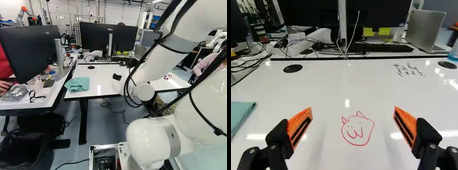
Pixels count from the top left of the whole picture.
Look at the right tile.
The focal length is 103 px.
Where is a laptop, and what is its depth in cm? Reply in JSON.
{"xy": [425, 29], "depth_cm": 66.3}
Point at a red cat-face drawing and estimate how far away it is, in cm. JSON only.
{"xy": [358, 129], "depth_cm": 27.0}
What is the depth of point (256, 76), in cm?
46.9
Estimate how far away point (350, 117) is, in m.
0.298
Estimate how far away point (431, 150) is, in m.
0.099
